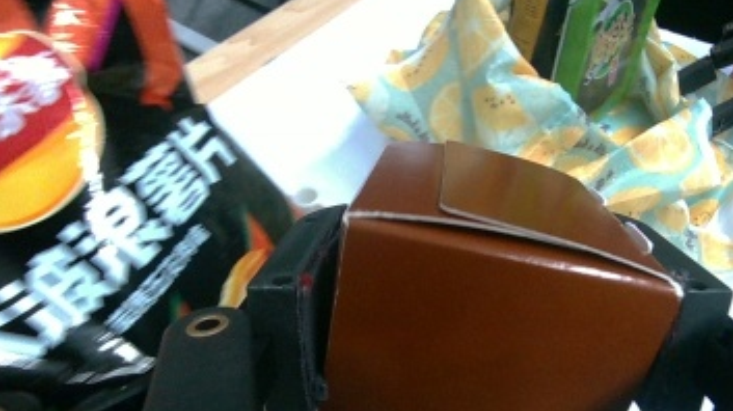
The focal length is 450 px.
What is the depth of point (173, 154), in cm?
15.2
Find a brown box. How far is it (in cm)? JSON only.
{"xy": [507, 306], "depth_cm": 7.3}
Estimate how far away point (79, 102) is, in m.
0.133
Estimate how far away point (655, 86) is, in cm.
34.9
